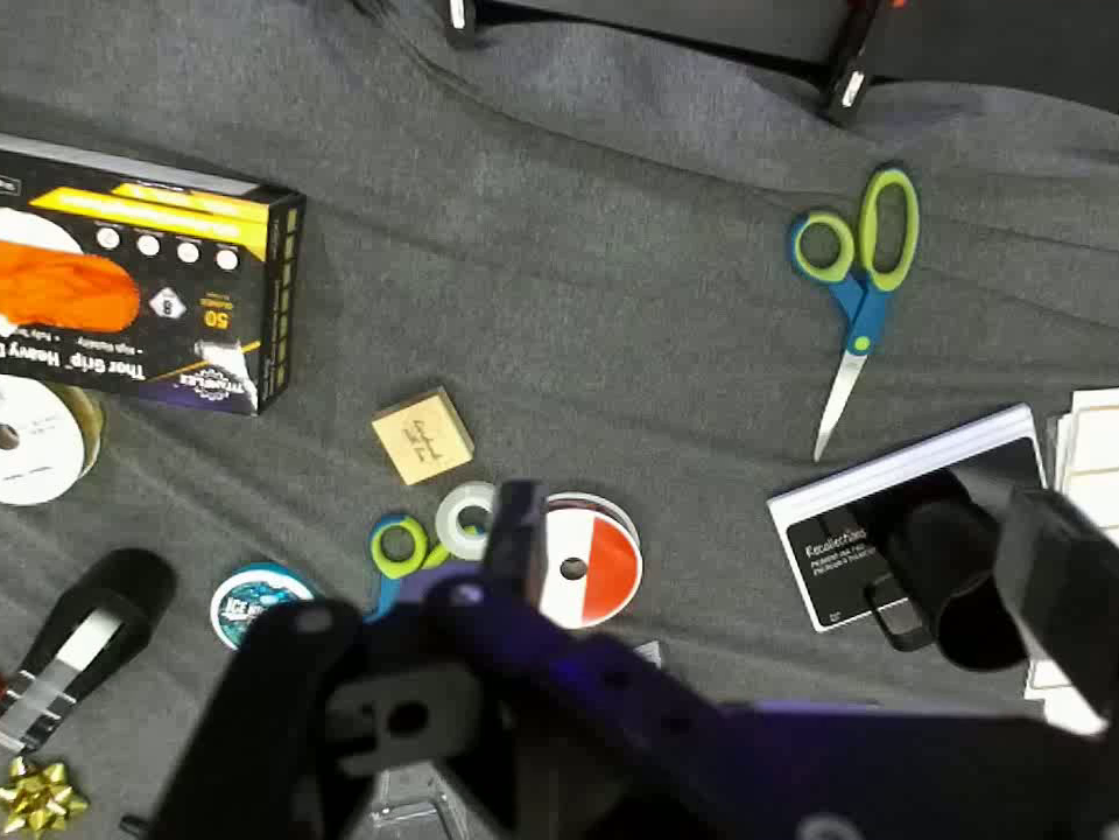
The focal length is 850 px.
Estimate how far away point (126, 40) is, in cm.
48.6
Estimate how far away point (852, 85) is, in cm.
47.8
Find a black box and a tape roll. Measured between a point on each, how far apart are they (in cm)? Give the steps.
Black box: at (97, 278), depth ~ 47.8 cm
Tape roll: at (9, 427), depth ~ 55.7 cm
Gap in the image plane ~ 13.5 cm
Depth gap = 55.7 - 47.8 = 7.9 cm
Straight-line distance = sqrt(gap in the image plane**2 + depth gap**2) = sqrt(13.5**2 + 7.9**2) = 15.6 cm
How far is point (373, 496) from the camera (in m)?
0.607
